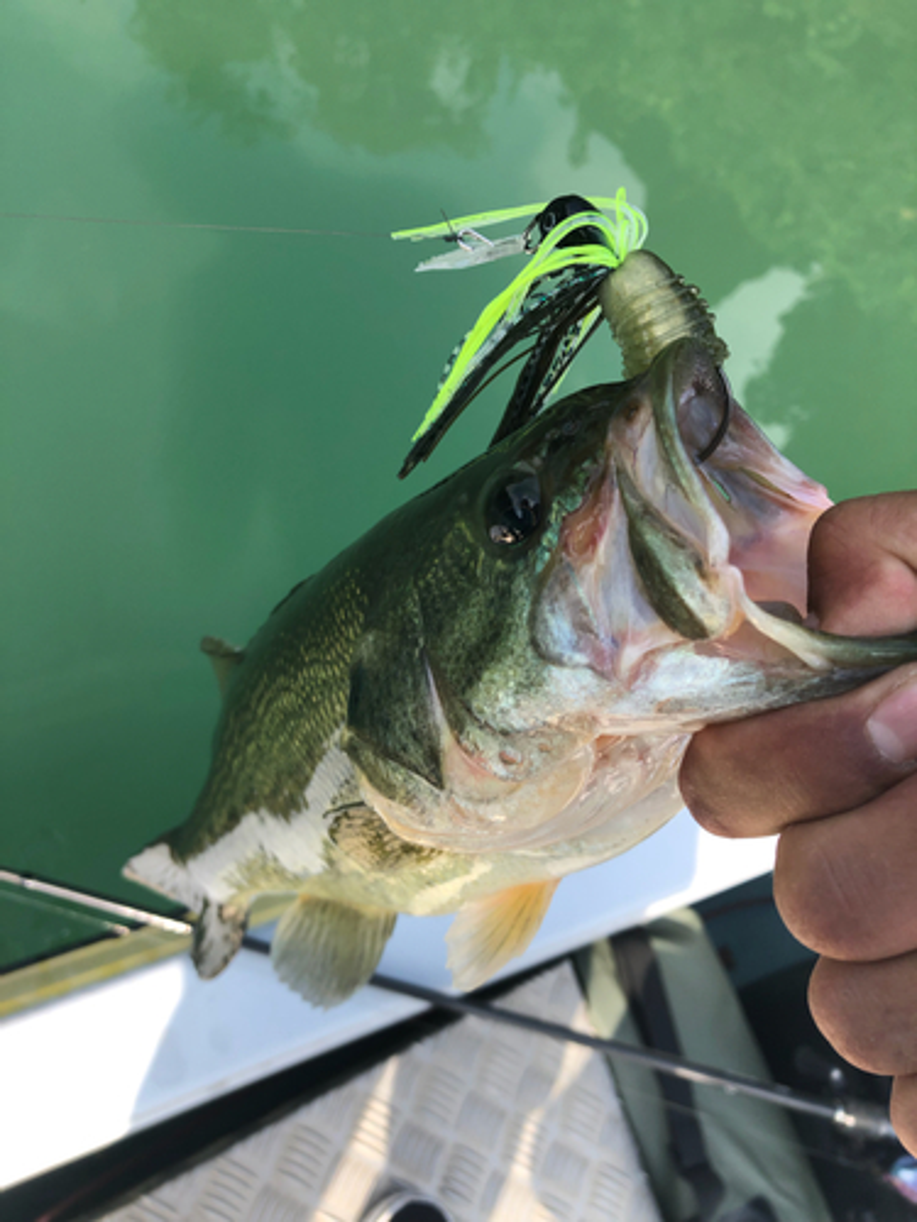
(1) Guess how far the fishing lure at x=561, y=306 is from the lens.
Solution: 5.3 in
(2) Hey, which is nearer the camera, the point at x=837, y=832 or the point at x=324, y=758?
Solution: the point at x=837, y=832
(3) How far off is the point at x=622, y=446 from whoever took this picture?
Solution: 4.3 in
